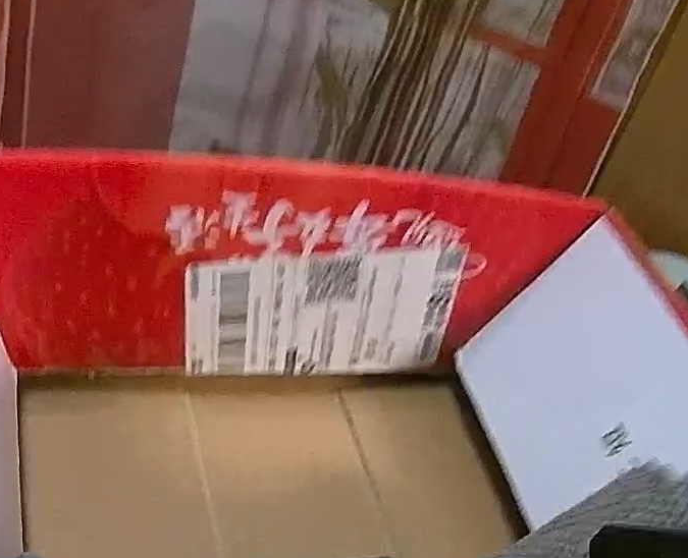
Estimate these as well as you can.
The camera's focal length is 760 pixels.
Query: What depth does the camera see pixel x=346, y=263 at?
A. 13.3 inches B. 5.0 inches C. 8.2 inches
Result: A.
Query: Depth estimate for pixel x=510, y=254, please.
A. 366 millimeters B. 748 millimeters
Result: A.
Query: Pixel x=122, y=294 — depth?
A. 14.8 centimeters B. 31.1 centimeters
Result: B.
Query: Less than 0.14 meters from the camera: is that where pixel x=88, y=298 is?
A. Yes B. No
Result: B.
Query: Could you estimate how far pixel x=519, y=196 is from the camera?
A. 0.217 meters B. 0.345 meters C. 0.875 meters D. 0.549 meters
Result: B.
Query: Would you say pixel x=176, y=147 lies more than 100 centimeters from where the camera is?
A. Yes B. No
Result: B.
